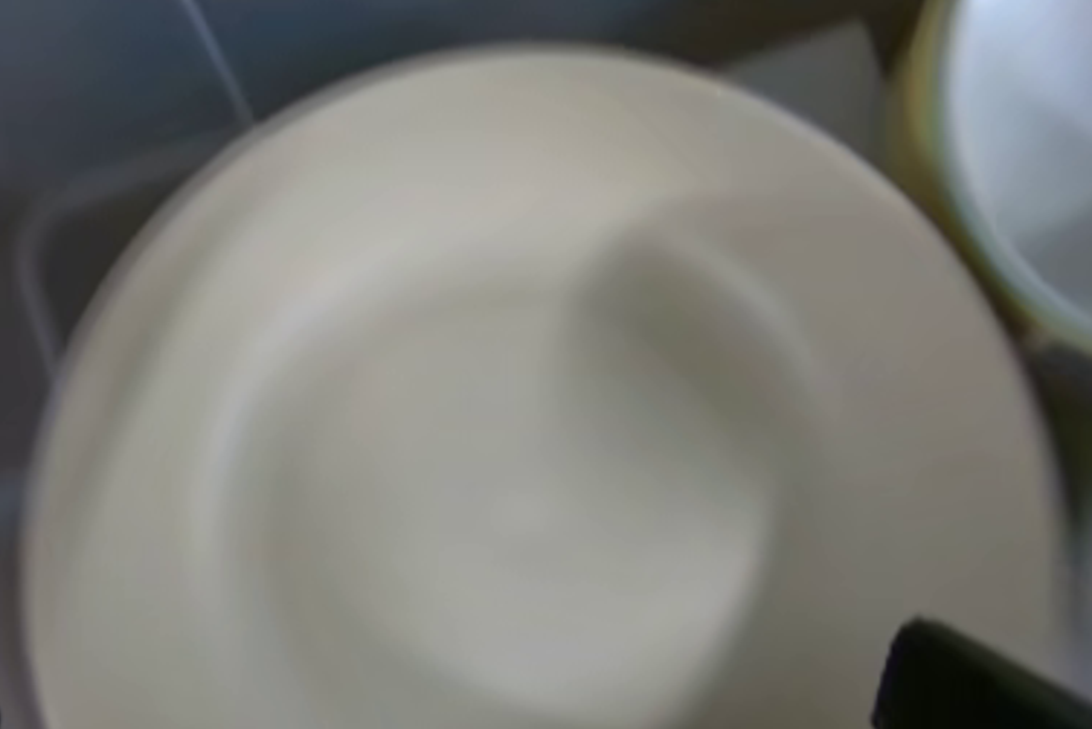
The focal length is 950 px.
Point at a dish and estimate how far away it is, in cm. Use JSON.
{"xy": [538, 442], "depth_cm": 23.3}
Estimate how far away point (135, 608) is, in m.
0.20
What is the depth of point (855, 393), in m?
0.22
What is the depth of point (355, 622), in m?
0.23
